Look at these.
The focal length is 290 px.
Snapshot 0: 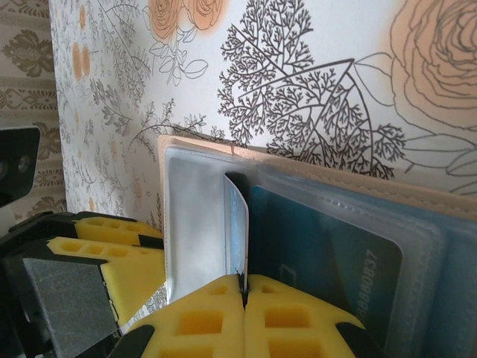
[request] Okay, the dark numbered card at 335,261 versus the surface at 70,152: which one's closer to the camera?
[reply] dark numbered card at 335,261
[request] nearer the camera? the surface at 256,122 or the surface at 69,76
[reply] surface at 256,122
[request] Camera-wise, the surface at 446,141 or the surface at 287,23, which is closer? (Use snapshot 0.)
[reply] surface at 446,141
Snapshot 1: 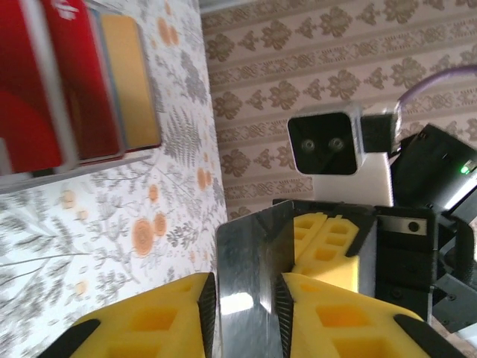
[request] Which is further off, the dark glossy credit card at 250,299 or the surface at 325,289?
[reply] dark glossy credit card at 250,299
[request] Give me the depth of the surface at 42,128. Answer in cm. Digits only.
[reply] 14.0
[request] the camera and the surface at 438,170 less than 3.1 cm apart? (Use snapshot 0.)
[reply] no
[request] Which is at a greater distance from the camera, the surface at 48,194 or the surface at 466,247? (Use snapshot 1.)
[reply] surface at 466,247
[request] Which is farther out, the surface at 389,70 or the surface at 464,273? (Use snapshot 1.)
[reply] surface at 389,70
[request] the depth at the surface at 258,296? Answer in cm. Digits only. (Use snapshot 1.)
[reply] 11.0
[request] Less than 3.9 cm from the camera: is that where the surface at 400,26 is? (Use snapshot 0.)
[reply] no
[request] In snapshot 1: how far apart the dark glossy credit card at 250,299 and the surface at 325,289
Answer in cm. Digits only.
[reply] 3.8
